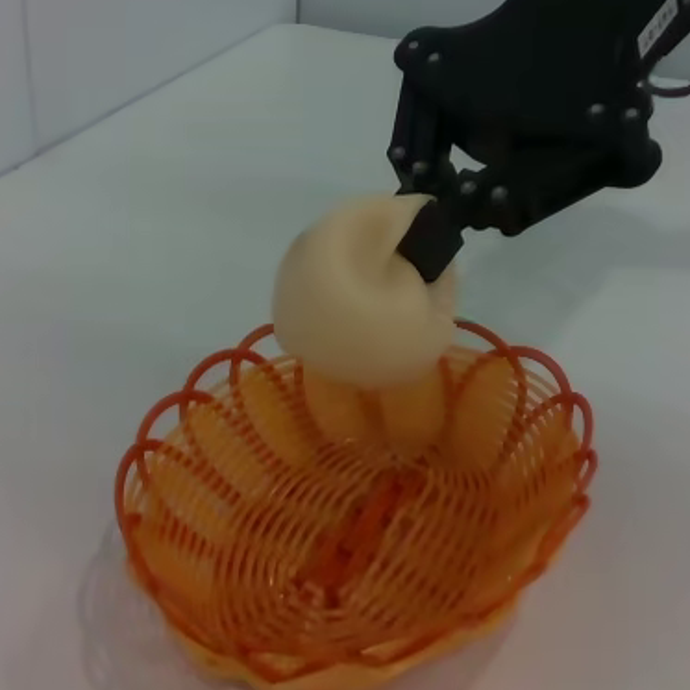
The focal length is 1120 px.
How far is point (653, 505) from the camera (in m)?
0.407
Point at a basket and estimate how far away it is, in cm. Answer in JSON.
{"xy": [326, 533], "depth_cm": 36.1}
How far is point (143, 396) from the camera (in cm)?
44.7
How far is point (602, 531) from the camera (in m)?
0.393
